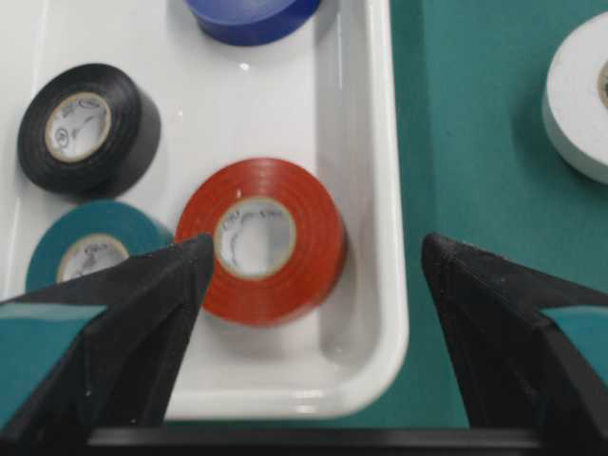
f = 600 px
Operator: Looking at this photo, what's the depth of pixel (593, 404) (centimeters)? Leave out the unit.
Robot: 8.7
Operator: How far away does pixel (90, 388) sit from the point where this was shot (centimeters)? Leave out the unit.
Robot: 9.4
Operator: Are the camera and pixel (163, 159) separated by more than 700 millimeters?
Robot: No
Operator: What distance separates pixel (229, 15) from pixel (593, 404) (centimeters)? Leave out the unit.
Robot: 25.4
